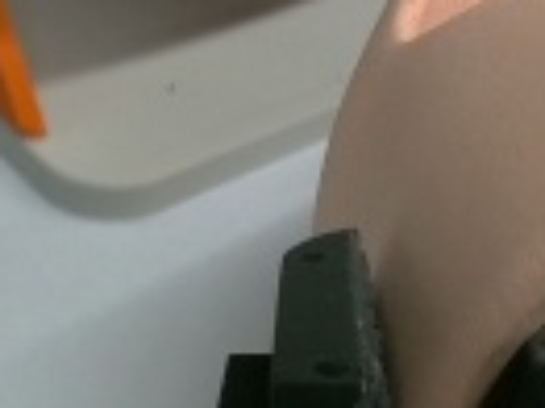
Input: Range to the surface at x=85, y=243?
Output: Approximately 23.6 centimetres
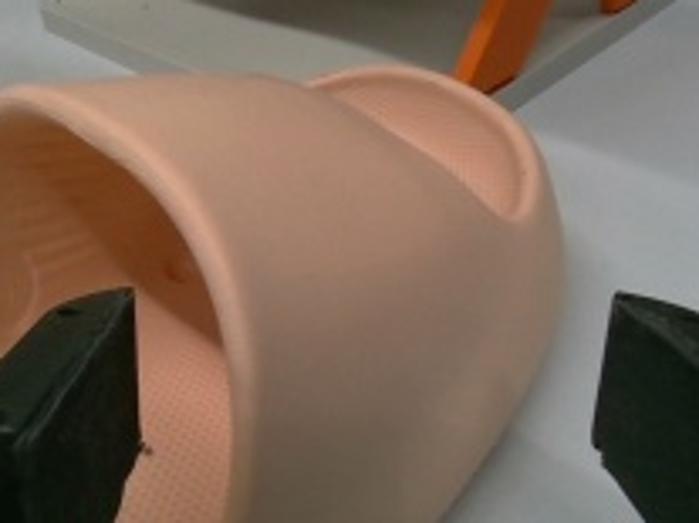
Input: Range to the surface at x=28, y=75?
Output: Approximately 31.7 centimetres
